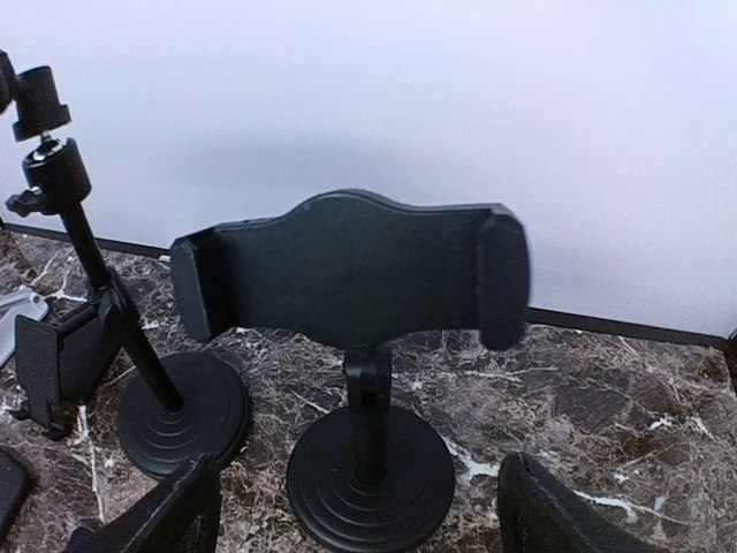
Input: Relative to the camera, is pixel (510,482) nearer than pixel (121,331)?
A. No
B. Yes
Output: B.
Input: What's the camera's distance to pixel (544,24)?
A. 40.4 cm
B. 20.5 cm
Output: B.
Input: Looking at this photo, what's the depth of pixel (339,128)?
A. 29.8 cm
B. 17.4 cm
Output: A.
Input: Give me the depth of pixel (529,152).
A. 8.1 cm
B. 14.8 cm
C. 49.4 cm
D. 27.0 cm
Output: D.
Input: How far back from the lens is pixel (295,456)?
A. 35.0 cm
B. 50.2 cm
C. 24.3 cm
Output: C.
